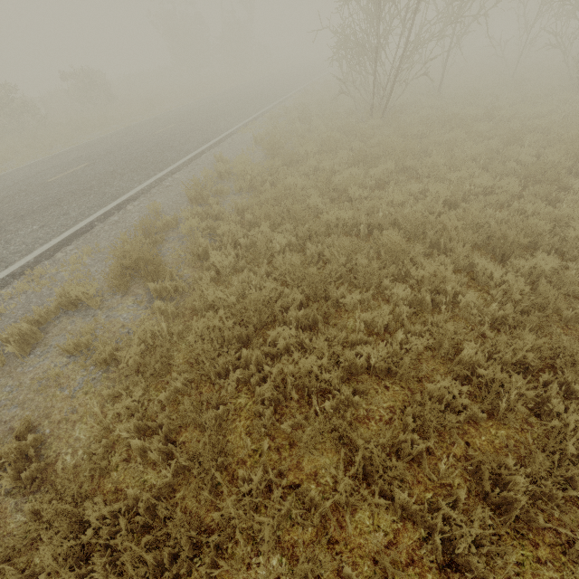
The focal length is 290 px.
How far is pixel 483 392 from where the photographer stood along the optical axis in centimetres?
334

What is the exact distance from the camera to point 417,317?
178 inches

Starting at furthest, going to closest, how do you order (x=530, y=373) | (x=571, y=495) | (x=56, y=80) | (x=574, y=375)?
(x=56, y=80) → (x=530, y=373) → (x=574, y=375) → (x=571, y=495)

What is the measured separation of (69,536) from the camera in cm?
256

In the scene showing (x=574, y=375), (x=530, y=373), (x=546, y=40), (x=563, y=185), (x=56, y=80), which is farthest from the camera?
(x=56, y=80)

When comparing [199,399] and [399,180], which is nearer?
[199,399]

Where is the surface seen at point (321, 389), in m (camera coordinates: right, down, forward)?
(0.40, 1.24, 3.59)

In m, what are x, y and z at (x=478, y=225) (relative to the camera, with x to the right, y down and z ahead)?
(3.69, -1.25, 5.66)

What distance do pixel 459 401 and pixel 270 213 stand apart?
4911mm

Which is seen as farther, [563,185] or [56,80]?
[56,80]

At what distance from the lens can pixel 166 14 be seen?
31.2m

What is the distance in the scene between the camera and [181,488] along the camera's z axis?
304 cm

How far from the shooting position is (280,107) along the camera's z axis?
17188mm

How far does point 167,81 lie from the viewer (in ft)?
113

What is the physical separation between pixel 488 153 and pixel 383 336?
284 inches

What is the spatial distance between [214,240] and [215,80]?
107 feet

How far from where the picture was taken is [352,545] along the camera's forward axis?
259 centimetres

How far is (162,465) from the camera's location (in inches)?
121

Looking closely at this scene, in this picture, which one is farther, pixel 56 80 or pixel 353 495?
pixel 56 80

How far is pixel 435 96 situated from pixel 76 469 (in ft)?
60.9

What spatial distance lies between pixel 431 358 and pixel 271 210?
14.4 feet

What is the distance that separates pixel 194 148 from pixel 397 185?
8.29 metres
